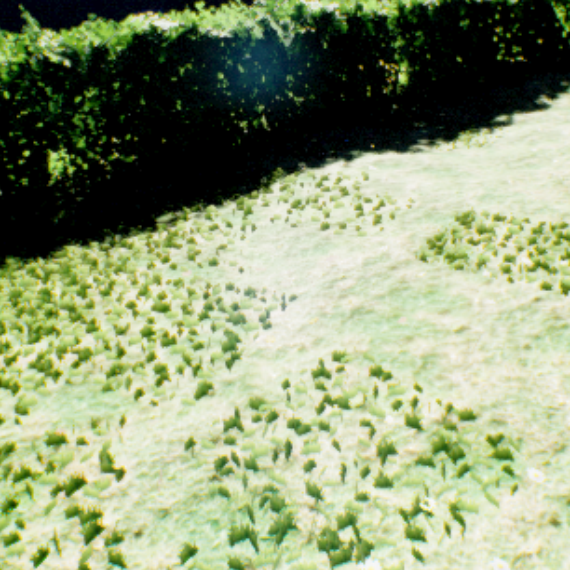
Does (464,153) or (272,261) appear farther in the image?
(464,153)

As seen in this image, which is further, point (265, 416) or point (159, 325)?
point (159, 325)

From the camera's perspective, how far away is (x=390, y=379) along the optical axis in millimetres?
4043

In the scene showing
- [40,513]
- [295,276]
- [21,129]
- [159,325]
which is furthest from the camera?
[21,129]

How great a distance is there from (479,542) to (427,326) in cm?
178

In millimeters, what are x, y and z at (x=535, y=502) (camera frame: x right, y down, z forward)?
(1174, 973, 3110)

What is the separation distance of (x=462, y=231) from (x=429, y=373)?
2369 millimetres

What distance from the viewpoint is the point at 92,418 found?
3.88 m

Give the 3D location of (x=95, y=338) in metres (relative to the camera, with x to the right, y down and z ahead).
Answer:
(-1.49, 0.38, 4.85)

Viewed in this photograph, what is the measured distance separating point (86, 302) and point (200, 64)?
4.77m

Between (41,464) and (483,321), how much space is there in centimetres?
305

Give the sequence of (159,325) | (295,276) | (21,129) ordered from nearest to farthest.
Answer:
(159,325) < (295,276) < (21,129)

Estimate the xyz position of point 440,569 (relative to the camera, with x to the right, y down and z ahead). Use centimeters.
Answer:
(66, 116, 287)

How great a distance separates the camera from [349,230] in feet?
20.7

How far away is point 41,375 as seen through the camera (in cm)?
449

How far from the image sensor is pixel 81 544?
3160 millimetres

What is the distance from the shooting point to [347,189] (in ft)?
24.8

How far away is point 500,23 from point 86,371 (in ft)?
43.5

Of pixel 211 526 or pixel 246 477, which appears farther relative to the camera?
pixel 246 477

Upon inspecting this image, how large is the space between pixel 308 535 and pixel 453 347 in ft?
5.73

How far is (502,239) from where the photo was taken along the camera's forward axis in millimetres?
5550

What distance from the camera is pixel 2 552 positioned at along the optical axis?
3.17 m

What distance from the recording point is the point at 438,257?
5.39 m
